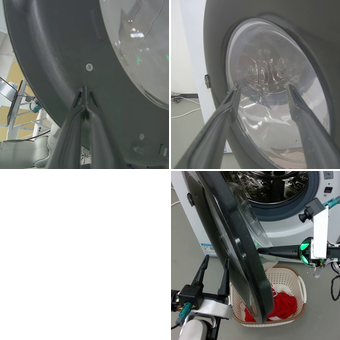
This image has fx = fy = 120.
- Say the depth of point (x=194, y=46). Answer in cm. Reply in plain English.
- Approximately 39 cm.
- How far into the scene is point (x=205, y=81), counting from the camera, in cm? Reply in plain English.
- 42 cm from the camera.
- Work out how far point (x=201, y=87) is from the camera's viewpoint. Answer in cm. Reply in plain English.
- 45 cm from the camera.
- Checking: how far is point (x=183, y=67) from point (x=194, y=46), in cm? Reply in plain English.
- Roughly 78 cm.
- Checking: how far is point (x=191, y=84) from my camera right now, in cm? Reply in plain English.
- I'd estimate 111 cm.
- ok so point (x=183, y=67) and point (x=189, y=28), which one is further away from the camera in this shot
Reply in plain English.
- Probably point (x=183, y=67).
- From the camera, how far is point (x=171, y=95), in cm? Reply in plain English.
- Around 113 cm.
